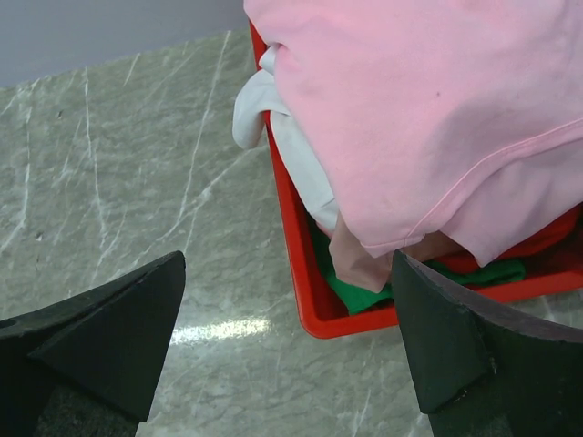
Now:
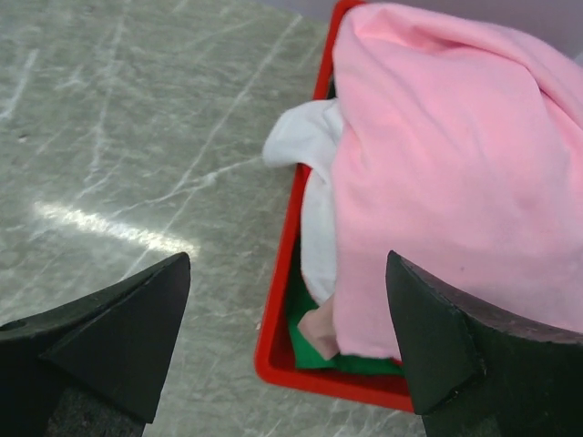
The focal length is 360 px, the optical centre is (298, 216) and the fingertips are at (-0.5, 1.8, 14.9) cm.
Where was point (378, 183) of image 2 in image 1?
[317, 66]
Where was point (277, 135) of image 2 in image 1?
[238, 114]
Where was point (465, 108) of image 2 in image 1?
out of view
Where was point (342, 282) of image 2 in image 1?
[335, 184]
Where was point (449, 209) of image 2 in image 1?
[394, 46]
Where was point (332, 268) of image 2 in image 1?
[327, 184]
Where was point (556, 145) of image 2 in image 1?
out of view
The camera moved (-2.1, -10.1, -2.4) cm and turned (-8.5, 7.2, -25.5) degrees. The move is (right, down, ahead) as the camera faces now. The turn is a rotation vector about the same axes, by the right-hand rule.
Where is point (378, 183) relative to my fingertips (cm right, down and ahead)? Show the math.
Same point in image 1: (317, 66)
Lens distortion: small
Without the rotation = (317, 66) rotated by (8.5, -7.2, 25.5) degrees = (352, 17)
Shift in y = 17 − 183 = -166 px
Pixels from centre = 17 − 216 = -199 px
Depth = (focal length × move down − pixels from centre × move ahead) / shift = (360 × (-10.1) − (-199) × (-2.4)) / (-166) = (-3636 − 477.6) / (-166) = -4113.6 / (-166) = 24.8 cm
Right of the camera = (x − centre x) × depth / focal length = (378 − 298) × 24.8 / 360 = 5.5 cm
Down from the camera = (y − centre y) × depth / focal length = (183 − 216) × 24.8 / 360 = -2.3 cm
From the fingertips = (right, down, depth) − fingertips = (5.5, -2.3, 24.8) − (-0.5, 1.8, 14.9) = (6.0, -4.1, 9.9) cm
Between the fingers? no
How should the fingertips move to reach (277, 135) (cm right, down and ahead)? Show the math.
Same point in image 1: (238, 114)
Lens distortion: small
Without the rotation = (238, 114) rotated by (8.5, -7.2, 25.5) degrees = (254, 24)
Shift in y = 24 − 135 = -111 px
Pixels from centre = 24 − 216 = -192 px
Depth = (focal length × move down − pixels from centre × move ahead) / shift = (360 × (-10.1) − (-192) × (-2.4)) / (-111) = (-3636 − 460.8) / (-111) = -4096.8 / (-111) = 36.9 cm
Right of the camera = (x − centre x) × depth / focal length = (277 − 298) × 36.9 / 360 = -2.2 cm
Down from the camera = (y − centre y) × depth / focal length = (135 − 216) × 36.9 / 360 = -8.3 cm
From the fingertips = (right, down, depth) − fingertips = (-2.2, -8.3, 36.9) − (-0.5, 1.8, 14.9) = (-1.7, -10.1, 22.0) cm
Between the fingers? no
